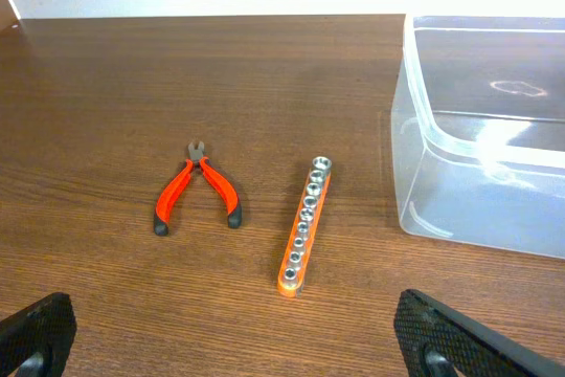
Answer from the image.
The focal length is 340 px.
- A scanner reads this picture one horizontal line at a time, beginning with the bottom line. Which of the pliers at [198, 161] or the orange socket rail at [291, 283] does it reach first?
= the orange socket rail
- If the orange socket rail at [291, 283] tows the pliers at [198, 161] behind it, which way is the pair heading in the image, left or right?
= right
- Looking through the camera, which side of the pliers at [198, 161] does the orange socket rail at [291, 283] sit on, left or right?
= right
